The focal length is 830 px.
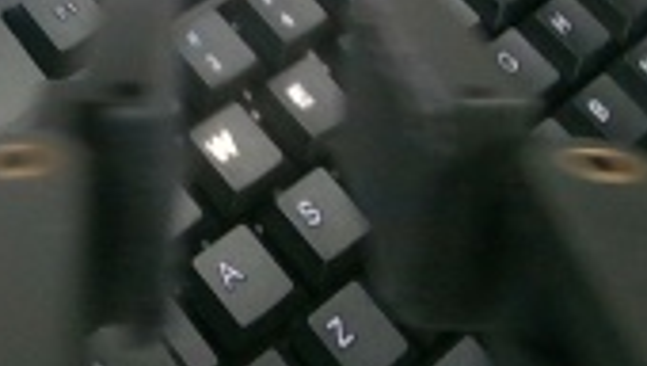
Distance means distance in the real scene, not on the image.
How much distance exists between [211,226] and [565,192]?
0.255 feet

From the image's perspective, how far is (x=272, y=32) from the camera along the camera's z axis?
16.1 cm

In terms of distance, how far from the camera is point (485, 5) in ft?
0.60

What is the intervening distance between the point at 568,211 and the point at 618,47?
0.417 ft

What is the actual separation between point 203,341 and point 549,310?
73mm

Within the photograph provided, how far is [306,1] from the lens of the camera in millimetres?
166

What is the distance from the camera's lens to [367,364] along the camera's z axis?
0.459ft

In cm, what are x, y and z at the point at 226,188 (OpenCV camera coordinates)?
(-1.7, 0.1, 14.5)

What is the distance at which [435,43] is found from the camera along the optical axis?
9.4 centimetres

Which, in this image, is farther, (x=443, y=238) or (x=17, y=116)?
(x=17, y=116)

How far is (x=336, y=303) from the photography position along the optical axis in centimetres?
14.3

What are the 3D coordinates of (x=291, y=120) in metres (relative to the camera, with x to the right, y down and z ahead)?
(-0.006, -0.012, 0.154)

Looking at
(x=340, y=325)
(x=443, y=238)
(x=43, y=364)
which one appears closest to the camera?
(x=43, y=364)

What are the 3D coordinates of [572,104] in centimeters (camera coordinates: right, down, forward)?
(5.0, -1.6, 17.6)

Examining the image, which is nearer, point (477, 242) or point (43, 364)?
point (43, 364)

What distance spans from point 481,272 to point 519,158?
0.01 metres

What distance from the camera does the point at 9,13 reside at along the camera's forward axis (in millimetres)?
149

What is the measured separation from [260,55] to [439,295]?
0.09 m

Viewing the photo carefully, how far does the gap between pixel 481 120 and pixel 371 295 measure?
0.07 m

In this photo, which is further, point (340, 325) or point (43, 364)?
point (340, 325)

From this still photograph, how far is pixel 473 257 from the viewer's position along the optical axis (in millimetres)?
89

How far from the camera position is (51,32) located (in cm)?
14.7

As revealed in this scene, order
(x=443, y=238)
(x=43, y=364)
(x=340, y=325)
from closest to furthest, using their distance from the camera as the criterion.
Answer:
(x=43, y=364), (x=443, y=238), (x=340, y=325)
